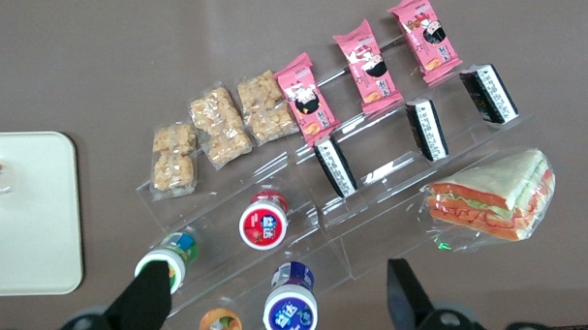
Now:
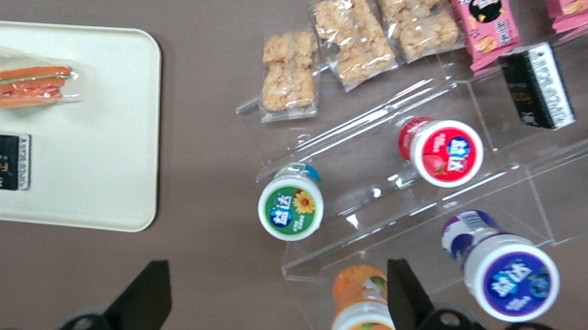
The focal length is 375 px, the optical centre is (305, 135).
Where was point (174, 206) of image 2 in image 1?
[98, 268]
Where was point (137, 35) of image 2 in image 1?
[52, 135]
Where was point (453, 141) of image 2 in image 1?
[264, 218]
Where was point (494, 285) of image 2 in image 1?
[277, 321]
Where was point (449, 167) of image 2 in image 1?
[264, 236]
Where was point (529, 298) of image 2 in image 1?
[299, 326]
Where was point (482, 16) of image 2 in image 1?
[306, 109]
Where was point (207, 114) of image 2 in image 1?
[117, 192]
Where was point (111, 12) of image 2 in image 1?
[31, 117]
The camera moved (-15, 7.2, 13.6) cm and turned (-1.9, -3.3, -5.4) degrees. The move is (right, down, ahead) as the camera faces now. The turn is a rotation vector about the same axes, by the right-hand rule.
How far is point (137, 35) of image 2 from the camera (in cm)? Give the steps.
Same point in image 1: (52, 135)
Lens distortion: small
Corrected for the turn = (52, 135) rotated by (1.9, 3.3, 5.4) degrees = (84, 101)
Parallax in y = 101 − 35 = 66 px
Pixels from centre = 101 − 135 = -34 px
Depth = (focal length × move down − pixels from centre × move ahead) / parallax = (375 × 7.2 − (-34) × 13.6) / 66 = (2700 − (-462.4)) / 66 = 3162.4 / 66 = 47.9 cm
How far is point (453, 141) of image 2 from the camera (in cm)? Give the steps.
Same point in image 1: (264, 218)
Lens distortion: small
Corrected for the turn = (264, 218) rotated by (1.9, 3.3, 5.4) degrees = (279, 202)
Parallax in x = 279 − 453 = -174 px
Pixels from centre = 279 − 305 = -26 px
Depth = (focal length × move right − pixels from centre × move ahead) / parallax = (375 × (-15) − (-26) × 13.6) / (-174) = (-5625 − (-353.6)) / (-174) = -5271.4 / (-174) = 30.3 cm
